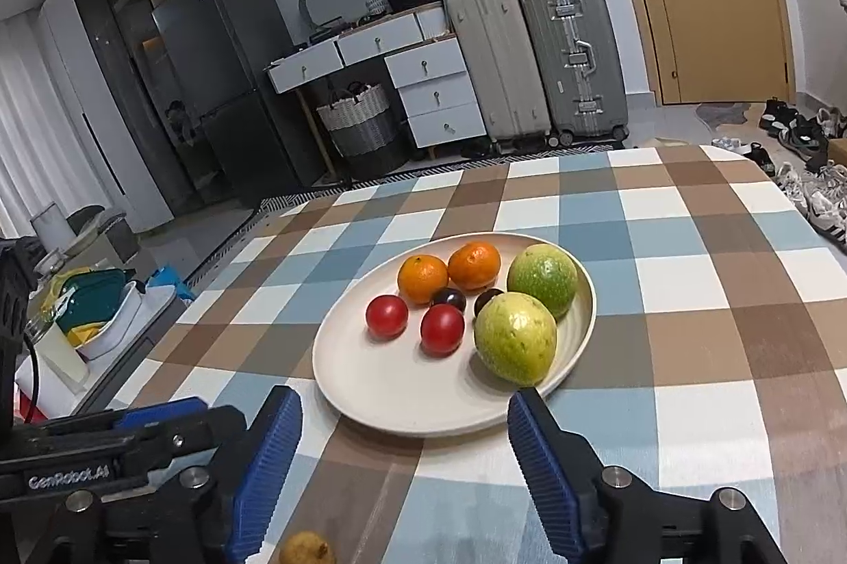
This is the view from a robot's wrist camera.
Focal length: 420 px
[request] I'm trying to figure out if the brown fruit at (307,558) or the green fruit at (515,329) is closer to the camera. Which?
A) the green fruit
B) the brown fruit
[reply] B
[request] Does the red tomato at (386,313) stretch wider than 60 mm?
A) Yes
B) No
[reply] B
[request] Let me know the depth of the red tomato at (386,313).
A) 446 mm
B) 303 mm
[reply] B
